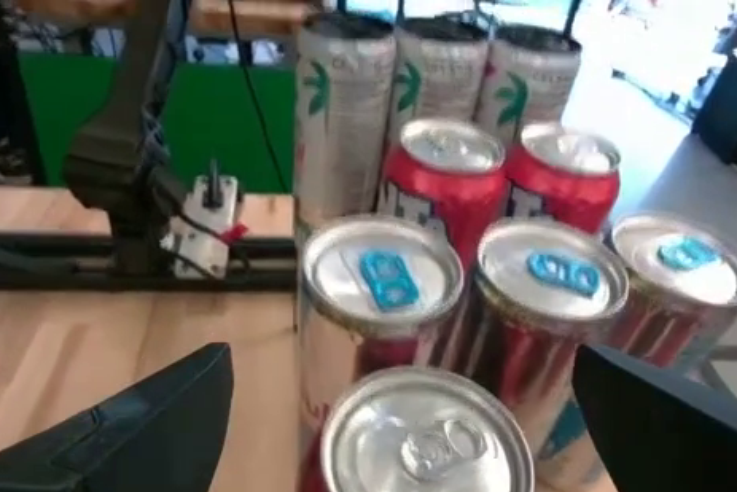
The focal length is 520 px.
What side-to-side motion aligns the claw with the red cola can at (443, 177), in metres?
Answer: Right: 0.025 m
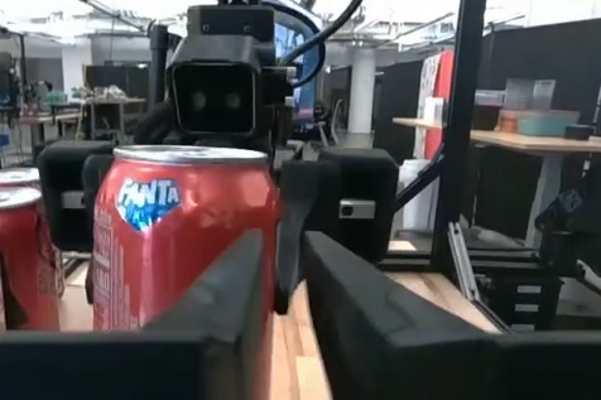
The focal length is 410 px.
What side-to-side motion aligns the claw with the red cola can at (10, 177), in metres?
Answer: Left: 0.210 m
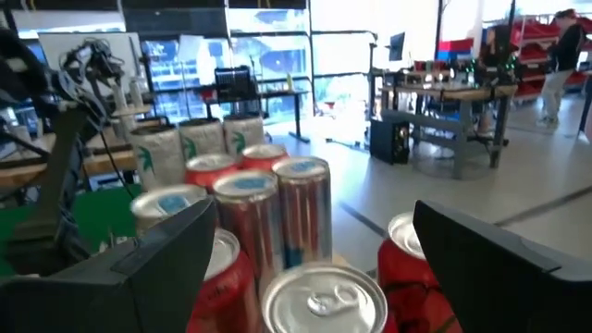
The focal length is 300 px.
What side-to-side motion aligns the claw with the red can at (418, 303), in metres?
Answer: Right: 0.055 m
